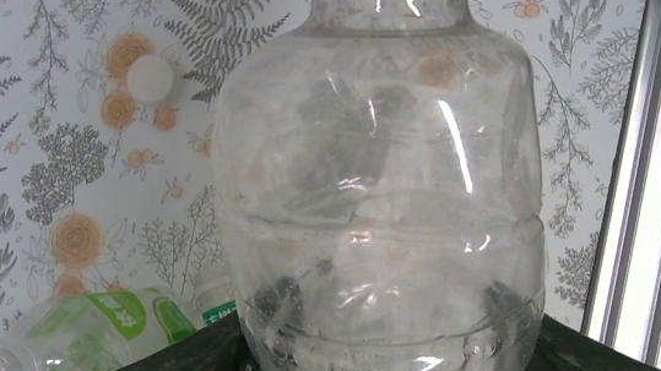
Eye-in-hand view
What's the camera's distance to the bottle located at (366,256)? Answer: 6.4 cm.
What's the camera's distance to the small pale round cap located at (153,81)? Answer: 35.9 cm.
width of the small pale round cap located at (153,81)? Answer: 3.8 cm.
Q: distance between the small pale round cap located at (153,81) and the bottle located at (366,256)? Answer: 36.1 cm.
